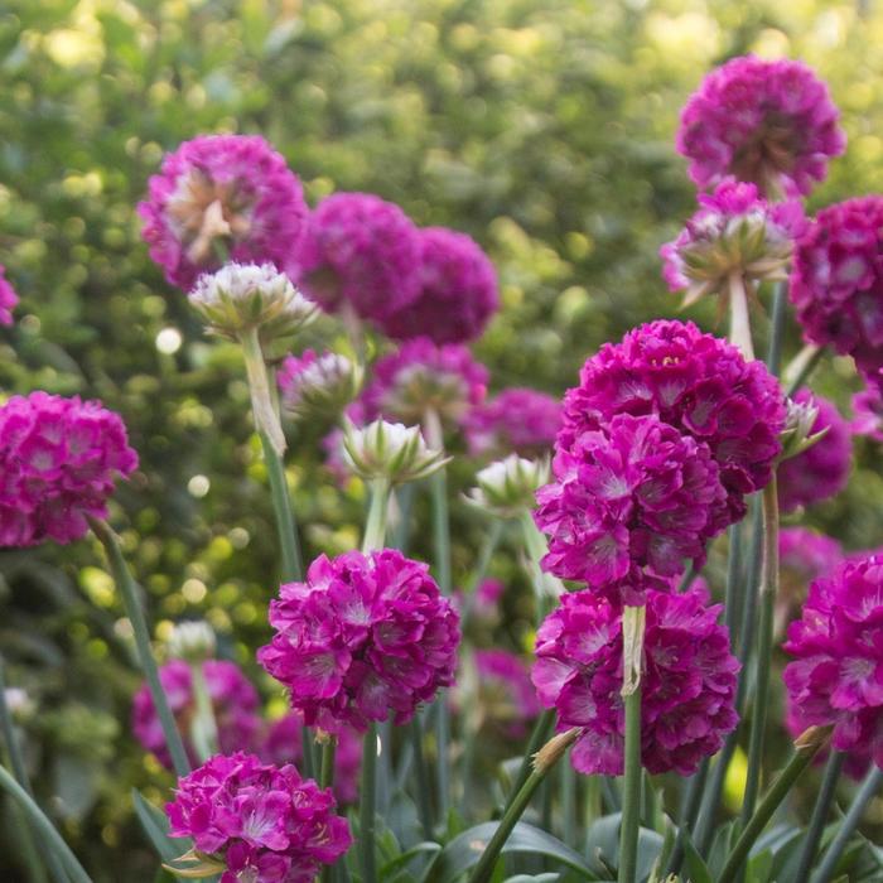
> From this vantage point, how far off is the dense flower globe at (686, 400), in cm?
39.8 centimetres
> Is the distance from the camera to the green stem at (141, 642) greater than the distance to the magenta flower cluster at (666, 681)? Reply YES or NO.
YES
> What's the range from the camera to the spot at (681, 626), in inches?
16.4 inches
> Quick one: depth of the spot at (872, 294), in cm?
50.5 centimetres
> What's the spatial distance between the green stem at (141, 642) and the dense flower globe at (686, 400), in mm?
148 millimetres
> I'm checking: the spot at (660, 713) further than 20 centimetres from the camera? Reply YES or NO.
YES
